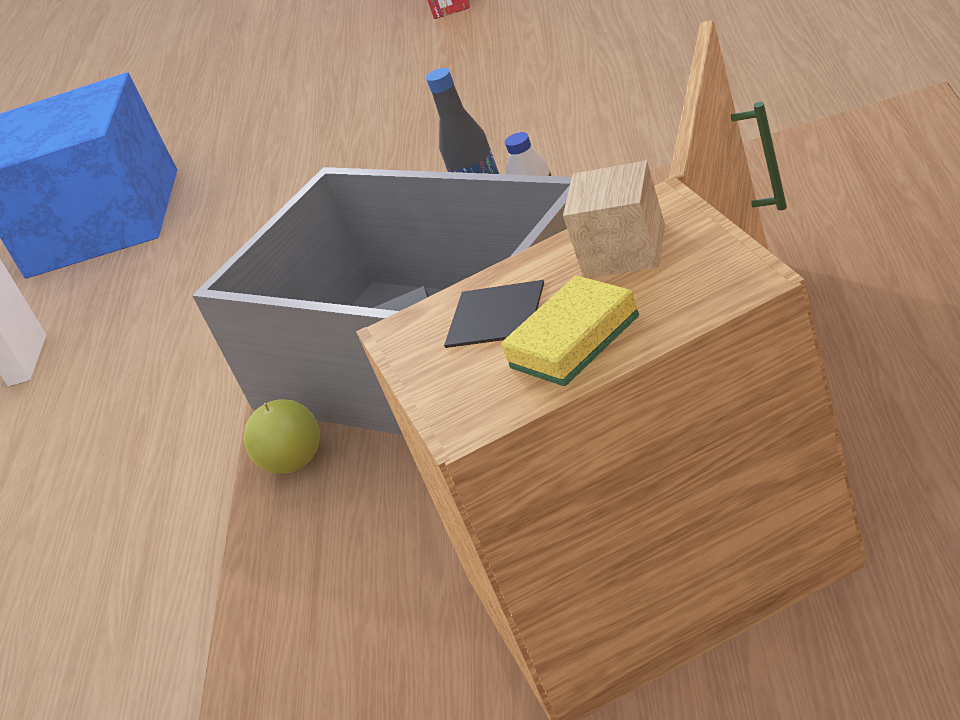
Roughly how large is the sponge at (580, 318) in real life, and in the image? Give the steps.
Physical size ~ 9.6 cm
Edge pixels: (525, 372), (615, 286)
Size in the image = sqrt((615 - 525)**2 + (372 - 286)**2) = 124 px
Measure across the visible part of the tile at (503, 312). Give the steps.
Physical size ~ 7.1 cm
Edge pixels: (452, 320), (537, 307)
Size in the image = sqrt((537 - 452)**2 + (320 - 307)**2) = 86 px
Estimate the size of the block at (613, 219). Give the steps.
Physical size ~ 8.5 cm
Edge pixels: (604, 168), (623, 272)
Size in the image = sqrt((623 - 604)**2 + (272 - 168)**2) = 106 px
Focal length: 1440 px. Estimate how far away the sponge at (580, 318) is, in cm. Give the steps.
Depth = focal length * physical size / size in the image = 1440 * 9.6 / 124 = 111.5 cm
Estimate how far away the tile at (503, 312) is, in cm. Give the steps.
Depth = focal length * physical size / size in the image = 1440 * 7.1 / 86 = 118.9 cm
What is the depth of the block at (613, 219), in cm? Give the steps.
Depth = focal length * physical size / size in the image = 1440 * 8.5 / 106 = 115.5 cm
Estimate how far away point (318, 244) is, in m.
1.762
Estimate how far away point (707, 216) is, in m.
1.171
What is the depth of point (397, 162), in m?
3.520
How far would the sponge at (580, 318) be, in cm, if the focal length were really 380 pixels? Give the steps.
Depth = focal length * physical size / size in the image = 380 * 9.6 / 124 = 29.4 cm
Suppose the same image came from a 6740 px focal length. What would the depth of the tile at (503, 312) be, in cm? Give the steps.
Depth = focal length * physical size / size in the image = 6740 * 7.1 / 86 = 556.4 cm
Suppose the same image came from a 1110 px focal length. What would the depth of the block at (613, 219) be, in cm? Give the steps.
Depth = focal length * physical size / size in the image = 1110 * 8.5 / 106 = 89.0 cm
